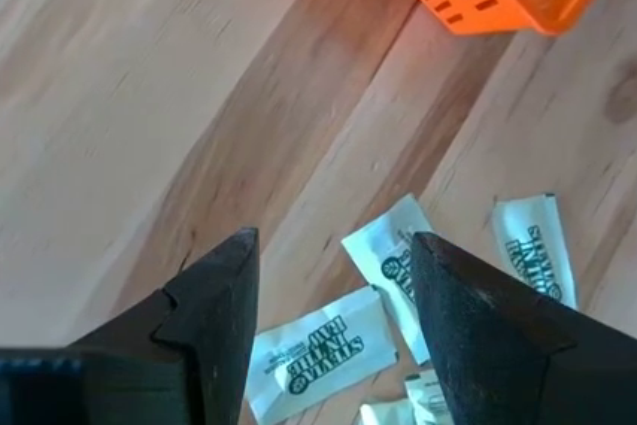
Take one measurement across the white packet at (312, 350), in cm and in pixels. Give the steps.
Actual size: about 3.3 cm
Opposite edges: (297, 320), (334, 393)
Size in the image = sqrt((334 - 297)^2 + (393 - 320)^2) = 82 px
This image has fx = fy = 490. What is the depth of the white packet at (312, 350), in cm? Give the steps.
Depth = focal length * actual size / size in the image = 490 * 3.3 / 82 = 19.7 cm
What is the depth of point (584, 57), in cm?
22.5
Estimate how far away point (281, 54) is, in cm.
19.1
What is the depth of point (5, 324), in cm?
16.5
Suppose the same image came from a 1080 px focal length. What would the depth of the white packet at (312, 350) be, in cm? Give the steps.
Depth = focal length * actual size / size in the image = 1080 * 3.3 / 82 = 43.5 cm
